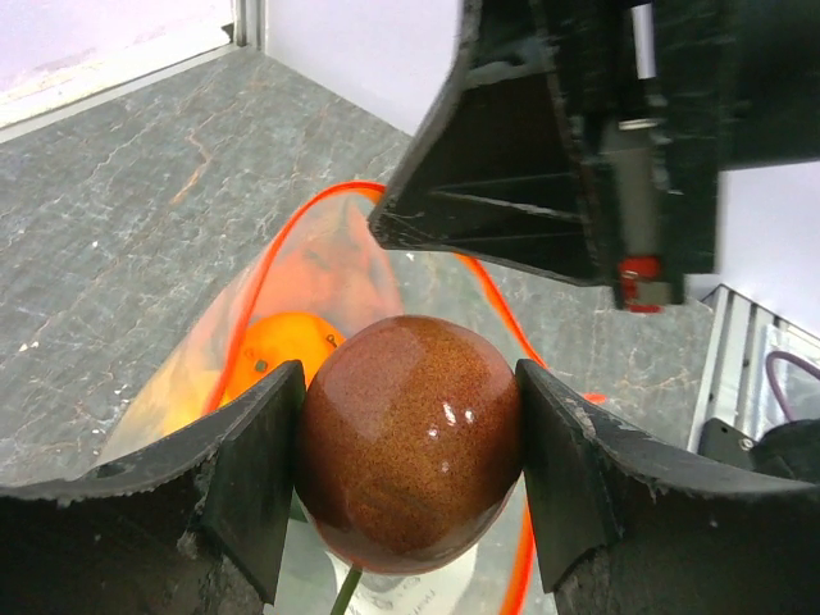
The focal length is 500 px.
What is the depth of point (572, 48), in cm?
8.5
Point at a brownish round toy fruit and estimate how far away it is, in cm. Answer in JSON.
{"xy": [413, 438], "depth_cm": 10.9}
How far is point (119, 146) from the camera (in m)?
0.52
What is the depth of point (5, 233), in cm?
42.0
